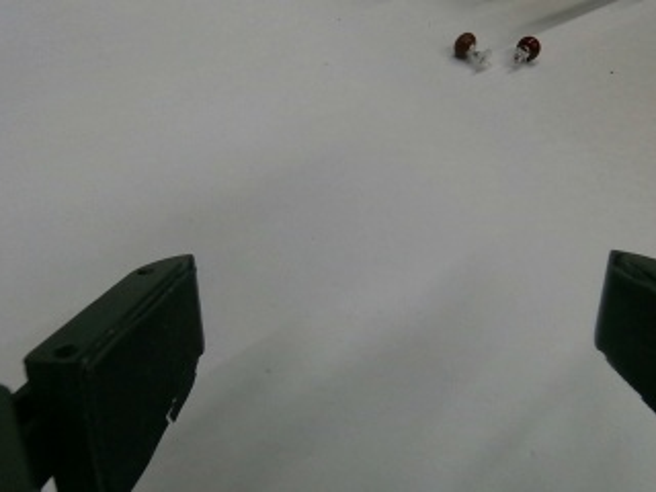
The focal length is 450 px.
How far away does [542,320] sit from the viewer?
0.135m

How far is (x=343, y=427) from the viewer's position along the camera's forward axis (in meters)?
0.116

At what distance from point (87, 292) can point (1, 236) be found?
3.7cm

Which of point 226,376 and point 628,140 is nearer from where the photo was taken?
point 226,376

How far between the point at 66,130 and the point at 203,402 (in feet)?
0.398

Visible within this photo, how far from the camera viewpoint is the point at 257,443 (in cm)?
11.3

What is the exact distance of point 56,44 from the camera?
20.4cm

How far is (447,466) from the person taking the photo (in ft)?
0.365

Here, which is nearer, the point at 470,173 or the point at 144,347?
the point at 144,347

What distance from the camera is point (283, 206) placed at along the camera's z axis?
0.157 metres

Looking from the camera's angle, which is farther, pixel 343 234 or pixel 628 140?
pixel 628 140

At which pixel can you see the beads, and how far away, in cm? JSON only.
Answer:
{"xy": [466, 46], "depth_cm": 20.7}

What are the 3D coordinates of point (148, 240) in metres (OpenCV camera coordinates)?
(-0.058, -0.002, 0.147)

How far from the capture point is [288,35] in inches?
8.52

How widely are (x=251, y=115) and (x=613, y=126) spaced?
0.159m

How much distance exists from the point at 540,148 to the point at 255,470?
15.9 cm

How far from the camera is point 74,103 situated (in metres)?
0.182

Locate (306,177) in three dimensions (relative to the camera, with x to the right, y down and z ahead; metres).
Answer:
(-0.008, -0.025, 0.165)
